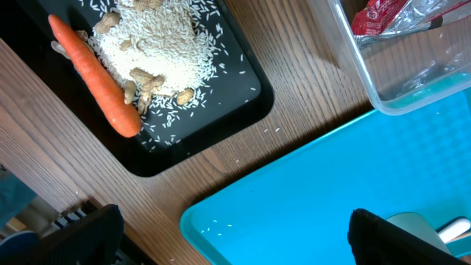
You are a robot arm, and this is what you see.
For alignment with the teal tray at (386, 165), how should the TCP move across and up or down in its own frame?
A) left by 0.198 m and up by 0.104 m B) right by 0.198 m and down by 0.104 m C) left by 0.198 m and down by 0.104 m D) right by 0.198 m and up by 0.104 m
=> B)
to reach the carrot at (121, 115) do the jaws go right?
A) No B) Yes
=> A)
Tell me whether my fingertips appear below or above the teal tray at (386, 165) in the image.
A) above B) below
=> B)
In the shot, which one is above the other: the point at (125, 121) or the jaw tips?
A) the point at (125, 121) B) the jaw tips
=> A)
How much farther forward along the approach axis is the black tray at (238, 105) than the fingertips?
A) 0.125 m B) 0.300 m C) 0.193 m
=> C)
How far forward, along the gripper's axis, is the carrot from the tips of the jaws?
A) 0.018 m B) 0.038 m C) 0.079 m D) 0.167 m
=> D)
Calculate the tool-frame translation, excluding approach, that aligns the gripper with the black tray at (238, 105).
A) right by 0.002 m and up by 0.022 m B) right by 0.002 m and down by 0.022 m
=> B)
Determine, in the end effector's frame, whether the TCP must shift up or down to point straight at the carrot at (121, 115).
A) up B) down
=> B)
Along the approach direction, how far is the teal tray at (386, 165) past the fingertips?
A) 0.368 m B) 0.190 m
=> B)
